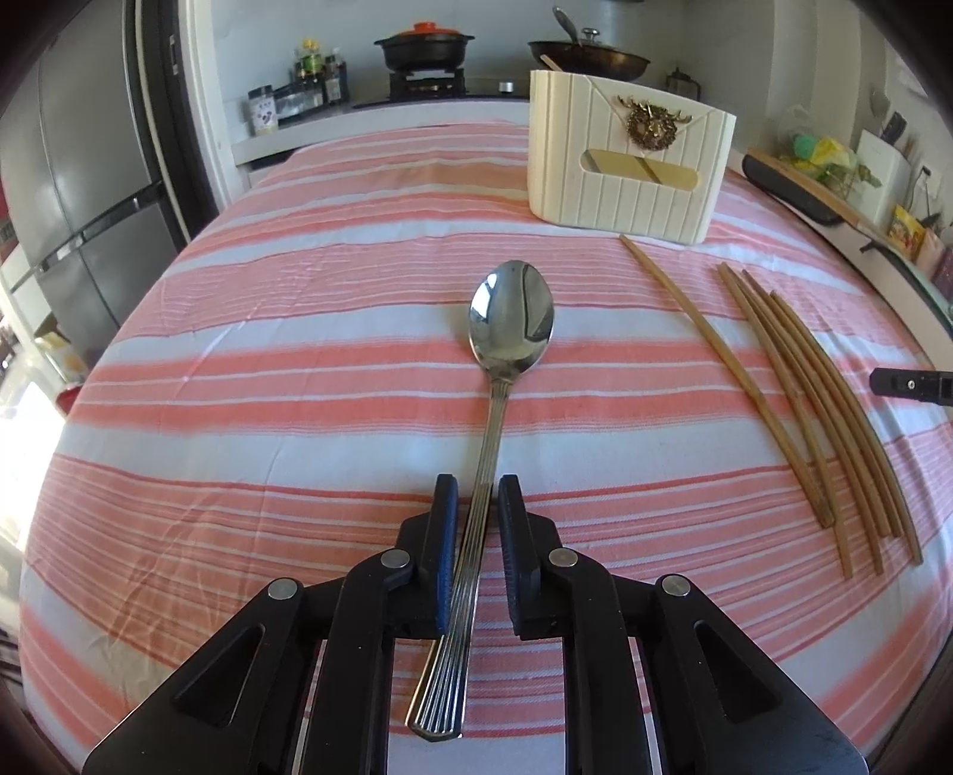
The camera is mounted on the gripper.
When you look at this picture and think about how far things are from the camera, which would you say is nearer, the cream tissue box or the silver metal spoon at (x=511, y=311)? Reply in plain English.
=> The silver metal spoon is closer to the camera.
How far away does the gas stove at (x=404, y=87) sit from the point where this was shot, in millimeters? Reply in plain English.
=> I'd estimate 644 mm.
